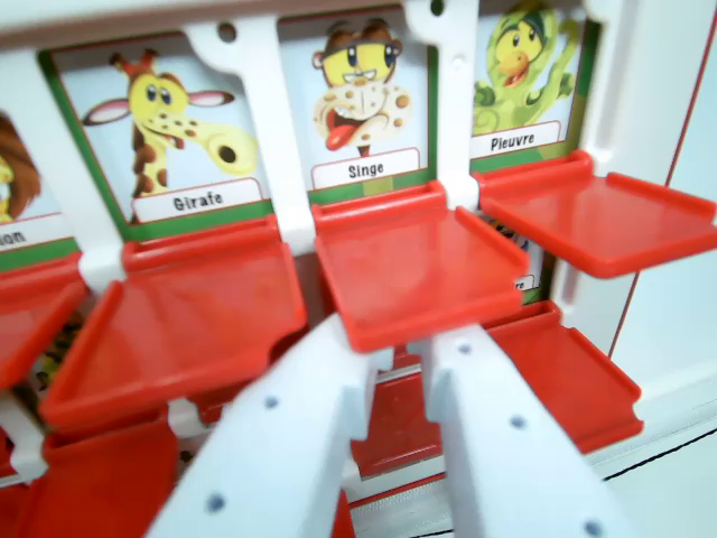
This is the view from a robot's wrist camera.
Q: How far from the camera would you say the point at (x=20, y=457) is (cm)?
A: 7.8 centimeters
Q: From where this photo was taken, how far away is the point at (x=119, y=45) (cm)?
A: 5.5 centimeters
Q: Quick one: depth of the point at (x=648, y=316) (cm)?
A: 13.7 centimeters
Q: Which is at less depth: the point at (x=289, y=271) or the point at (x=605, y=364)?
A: The point at (x=289, y=271)
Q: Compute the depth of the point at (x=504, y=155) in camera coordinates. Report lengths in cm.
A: 8.0 centimeters
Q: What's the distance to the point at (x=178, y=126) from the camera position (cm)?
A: 6.3 centimeters
